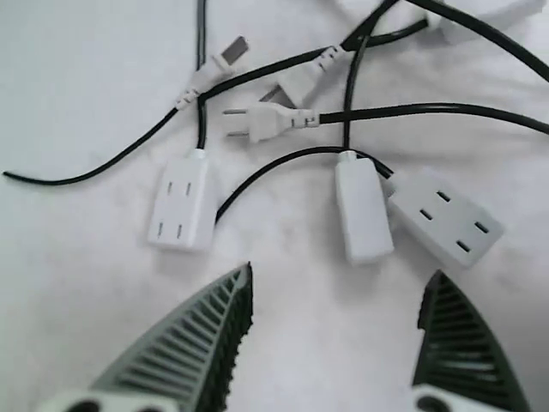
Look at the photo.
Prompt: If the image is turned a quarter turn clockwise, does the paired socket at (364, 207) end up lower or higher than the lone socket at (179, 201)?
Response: lower

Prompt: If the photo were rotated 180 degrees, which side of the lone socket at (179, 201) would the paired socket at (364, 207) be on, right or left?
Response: left

